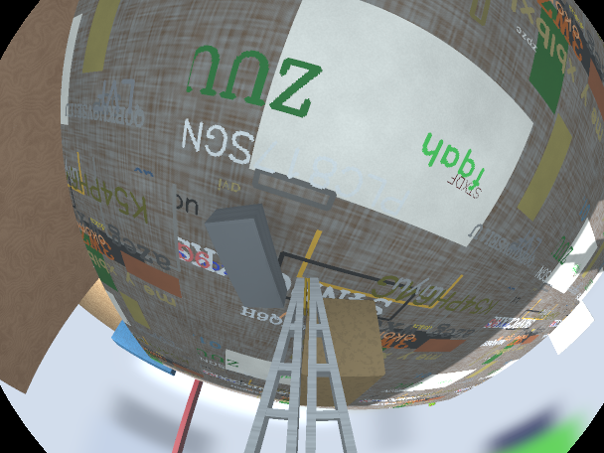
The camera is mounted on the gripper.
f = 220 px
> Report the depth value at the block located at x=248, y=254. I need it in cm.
9.5 centimetres
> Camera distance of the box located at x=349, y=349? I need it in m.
0.098 metres
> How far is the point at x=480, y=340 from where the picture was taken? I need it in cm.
16.4 centimetres
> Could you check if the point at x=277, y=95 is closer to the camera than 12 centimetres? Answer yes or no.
yes
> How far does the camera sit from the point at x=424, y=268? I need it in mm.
110 millimetres
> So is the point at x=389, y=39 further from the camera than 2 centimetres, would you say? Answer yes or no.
yes
